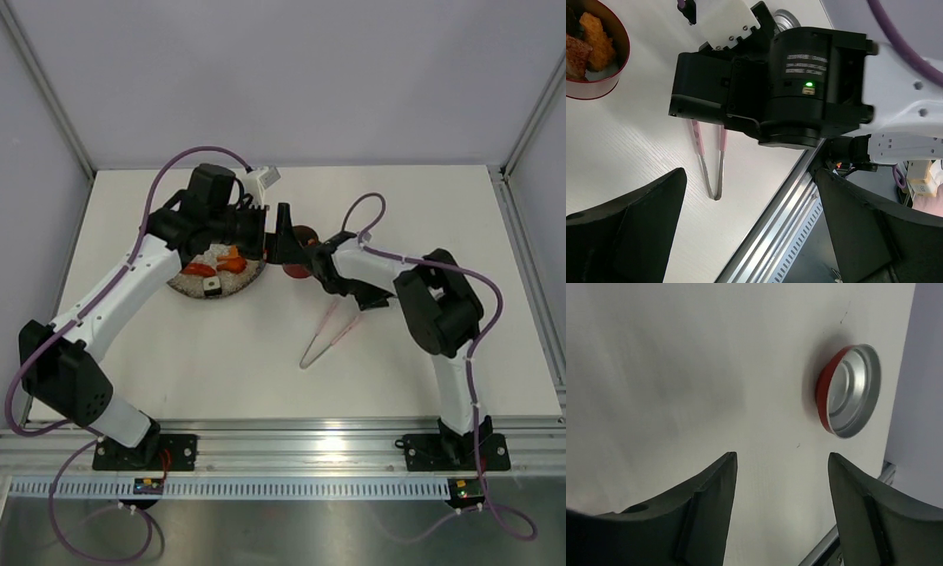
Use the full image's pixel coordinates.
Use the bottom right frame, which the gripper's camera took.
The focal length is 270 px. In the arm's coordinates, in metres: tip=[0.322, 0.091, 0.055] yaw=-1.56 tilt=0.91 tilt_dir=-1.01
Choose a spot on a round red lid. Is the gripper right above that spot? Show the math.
Round red lid: pixel (851, 390)
Spot straight below the gripper: (725, 431)
Gap right in the picture ≈ 0.160 m
Gap up in the picture ≈ -0.011 m (as if seen from straight overhead; perspective puts the point's pixel above the landing spot)
Picture right, in the arm's axes = (cos(yaw), sin(yaw)) = (cos(-1.56), sin(-1.56)) = (0.011, -1.000)
Picture up, in the arm's axes = (-sin(yaw), cos(yaw)) = (1.000, 0.011)
Move = gap right × picture right + gap up × picture up = 0.160 × (0.011, -1.000) + (-0.011) × (1.000, 0.011) = (-0.009, -0.160) m
Target = tip + move = (0.322, 0.091) + (-0.009, -0.160) = (0.313, -0.069) m
Length of the move = √((-0.009)² + (-0.160)²) = 0.160 m
Lined up (within 0.02 m)? 0.160 ≥ 0.02, so no
